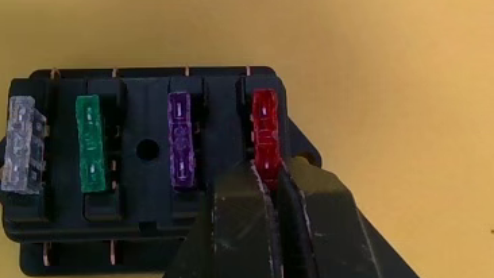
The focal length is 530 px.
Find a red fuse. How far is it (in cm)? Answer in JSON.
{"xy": [265, 99], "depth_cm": 12.0}
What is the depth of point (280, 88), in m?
0.128
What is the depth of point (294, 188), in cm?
8.3
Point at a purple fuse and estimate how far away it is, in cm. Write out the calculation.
Pixel: (184, 180)
Endpoints: (179, 92), (183, 189)
Size in the image = sqrt((183 - 179)**2 + (189 - 92)**2) = 97 px
True size ~ 2.3 cm
Depth = focal length * true size / size in the image = 530 * 2.3 / 97 = 12.6 cm
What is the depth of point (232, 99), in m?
0.128
